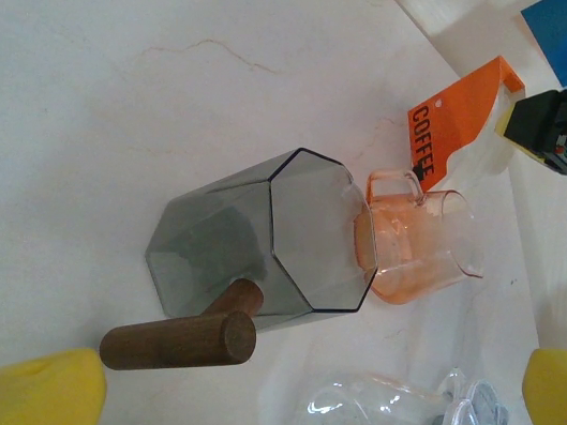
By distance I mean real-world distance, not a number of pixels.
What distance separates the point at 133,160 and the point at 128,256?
56 millimetres

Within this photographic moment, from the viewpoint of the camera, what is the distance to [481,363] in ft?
1.685

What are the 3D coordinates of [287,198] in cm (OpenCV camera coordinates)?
(0.2, -0.6, 18.9)

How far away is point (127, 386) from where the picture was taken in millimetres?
211

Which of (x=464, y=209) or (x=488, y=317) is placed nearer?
(x=464, y=209)

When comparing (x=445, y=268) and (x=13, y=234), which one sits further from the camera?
(x=445, y=268)

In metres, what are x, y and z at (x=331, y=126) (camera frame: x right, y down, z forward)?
(0.046, -0.082, 0.402)

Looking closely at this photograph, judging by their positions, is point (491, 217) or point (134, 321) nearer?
point (134, 321)

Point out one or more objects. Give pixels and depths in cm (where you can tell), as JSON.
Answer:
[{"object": "orange dripper", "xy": [414, 240], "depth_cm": 34.2}, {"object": "clear dripper", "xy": [392, 423]}, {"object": "grey dripper", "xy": [265, 236], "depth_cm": 17.8}]

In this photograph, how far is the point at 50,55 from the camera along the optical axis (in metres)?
0.227

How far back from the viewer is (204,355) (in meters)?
0.151

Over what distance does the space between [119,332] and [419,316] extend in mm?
328

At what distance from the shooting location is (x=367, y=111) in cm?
46.1

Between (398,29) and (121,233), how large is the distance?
517 mm

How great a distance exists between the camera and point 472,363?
0.494 metres

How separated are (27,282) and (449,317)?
431mm

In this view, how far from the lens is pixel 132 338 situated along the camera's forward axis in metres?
0.180

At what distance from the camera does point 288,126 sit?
1.169 feet
